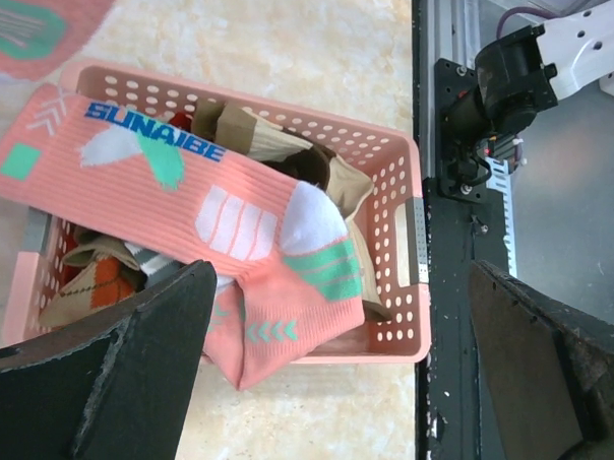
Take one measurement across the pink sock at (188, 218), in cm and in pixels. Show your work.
Real size ≈ 25.0 cm
Endpoints: (31, 97), (339, 334)
Size in the image = √((339 - 31)² + (334 - 97)²) = 389 px
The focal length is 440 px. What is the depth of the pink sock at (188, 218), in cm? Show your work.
Depth = focal length · real size / size in the image = 440 · 25.0 / 389 = 28.3 cm
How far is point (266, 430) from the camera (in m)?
0.370
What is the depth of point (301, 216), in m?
0.297
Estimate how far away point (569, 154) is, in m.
0.651
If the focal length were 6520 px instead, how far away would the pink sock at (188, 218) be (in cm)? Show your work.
Depth = focal length · real size / size in the image = 6520 · 25.0 / 389 = 419.0 cm
